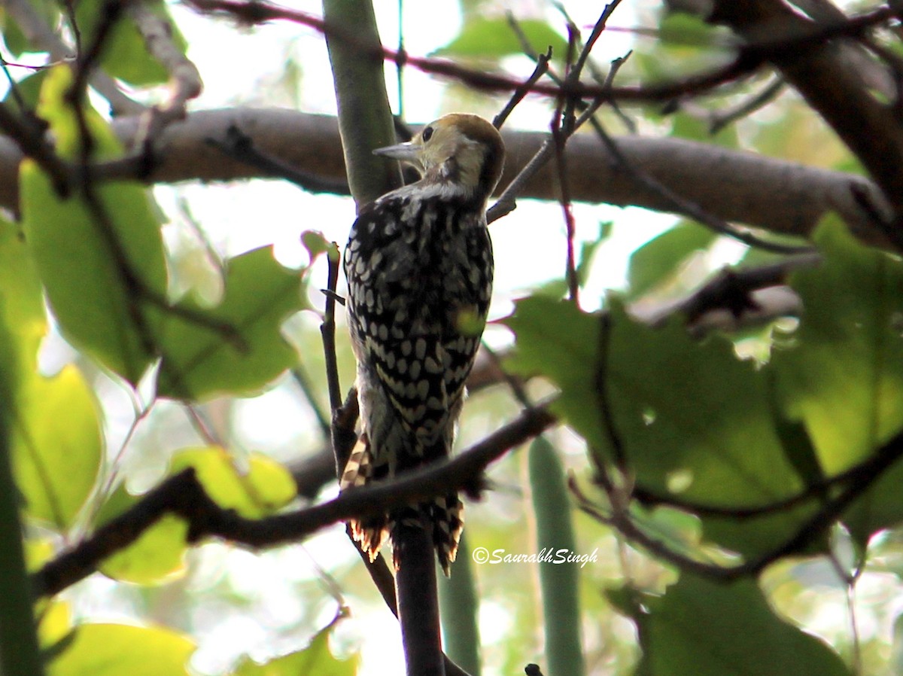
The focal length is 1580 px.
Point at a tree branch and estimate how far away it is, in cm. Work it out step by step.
Location: (281, 525)
Edge pixels: (32, 576), (552, 424)
Size in pixels = √((552 - 32)² + (576 - 424)²) = 542 px
Actual size ≈ 16.8 cm
Distance = focal length · actual size / size in pixels = 1580 · 16.8 / 542 = 49.0 cm
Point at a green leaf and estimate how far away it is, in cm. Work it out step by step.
Location: (95, 248)
Edge pixels: (50, 74), (131, 381)
Size in pixels = √((131 - 50)² + (381 - 74)²) = 318 px
Actual size ≈ 11.4 cm
Distance = focal length · actual size / size in pixels = 1580 · 11.4 / 318 = 56.6 cm
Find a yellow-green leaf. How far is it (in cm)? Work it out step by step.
Location: (55, 445)
Edge pixels: (55, 526), (57, 374)
Size in pixels = √((57 - 55)² + (526 - 374)²) = 152 px
Actual size ≈ 5.4 cm
Distance = focal length · actual size / size in pixels = 1580 · 5.4 / 152 = 56.1 cm
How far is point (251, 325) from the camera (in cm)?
58.1
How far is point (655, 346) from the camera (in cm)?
51.8
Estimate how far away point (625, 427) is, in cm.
51.5
